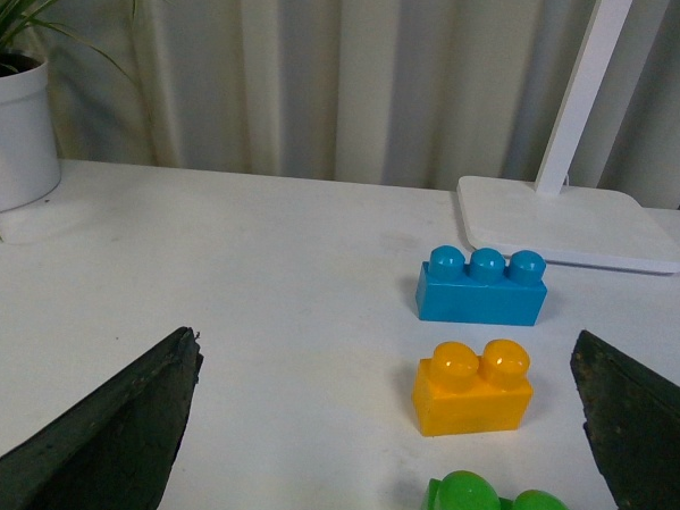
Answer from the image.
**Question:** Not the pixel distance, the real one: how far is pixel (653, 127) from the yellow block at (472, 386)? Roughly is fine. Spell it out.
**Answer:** Fifty-three centimetres.

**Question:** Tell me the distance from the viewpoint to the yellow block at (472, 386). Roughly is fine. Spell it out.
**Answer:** Twenty-seven centimetres.

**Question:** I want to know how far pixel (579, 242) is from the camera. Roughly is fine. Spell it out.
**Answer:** Forty-seven centimetres.

